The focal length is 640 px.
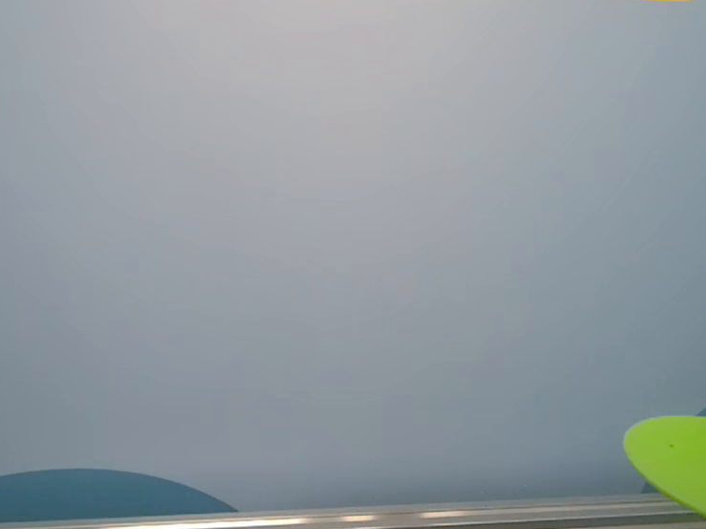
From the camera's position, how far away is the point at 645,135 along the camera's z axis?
0.551m

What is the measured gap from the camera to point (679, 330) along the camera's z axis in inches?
24.09

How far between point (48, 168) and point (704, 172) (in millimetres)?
519

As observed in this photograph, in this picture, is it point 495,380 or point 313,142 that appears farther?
point 495,380

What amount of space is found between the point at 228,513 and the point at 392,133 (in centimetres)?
31.6

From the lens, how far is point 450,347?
556 mm

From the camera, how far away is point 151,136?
44.9 centimetres

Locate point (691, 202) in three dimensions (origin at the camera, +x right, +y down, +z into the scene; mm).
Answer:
(276, -43, 579)

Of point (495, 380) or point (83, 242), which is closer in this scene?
point (83, 242)

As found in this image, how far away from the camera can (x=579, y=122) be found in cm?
53.3

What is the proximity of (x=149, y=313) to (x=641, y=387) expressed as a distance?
45.0cm

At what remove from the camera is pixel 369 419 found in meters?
0.553

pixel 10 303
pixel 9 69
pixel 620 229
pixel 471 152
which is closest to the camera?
pixel 9 69

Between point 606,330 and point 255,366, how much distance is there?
313 millimetres

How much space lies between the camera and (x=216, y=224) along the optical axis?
47.7 cm

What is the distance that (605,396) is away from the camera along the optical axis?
612mm

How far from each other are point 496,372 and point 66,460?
374 mm

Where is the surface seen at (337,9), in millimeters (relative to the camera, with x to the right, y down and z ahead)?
(-15, -162, 463)

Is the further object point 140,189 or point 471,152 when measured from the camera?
point 471,152

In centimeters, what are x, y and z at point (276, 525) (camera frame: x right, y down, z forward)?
(-6.6, 20.5, 51.3)

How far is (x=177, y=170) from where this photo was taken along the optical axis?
459 mm

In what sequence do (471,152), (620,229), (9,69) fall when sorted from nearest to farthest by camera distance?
(9,69), (471,152), (620,229)

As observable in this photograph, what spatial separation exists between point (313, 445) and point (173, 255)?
19.8cm
